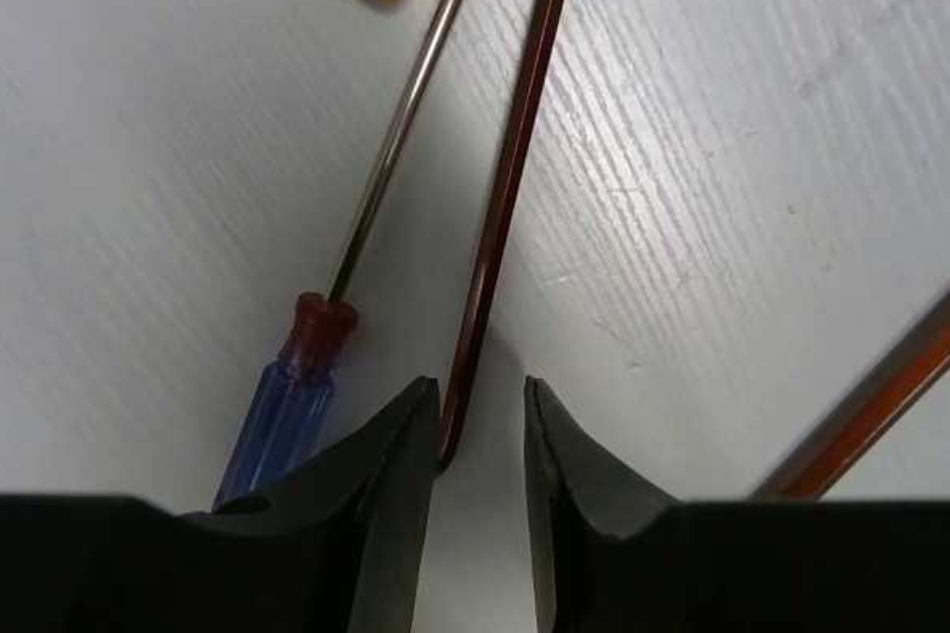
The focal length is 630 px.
From the camera's view, is it untrue that the blue-handled screwdriver located at 284,412 is not to the left of the reddish-brown hex key located at 503,188? yes
To pan the camera from the reddish-brown hex key located at 503,188 toward the blue-handled screwdriver located at 284,412, which way should it not turn, left or right? right
For a loop over y counting up from 0 in top-left-origin pixel coordinates, which is reached first, the blue-handled screwdriver located at 284,412 or the reddish-brown hex key located at 503,188? the reddish-brown hex key
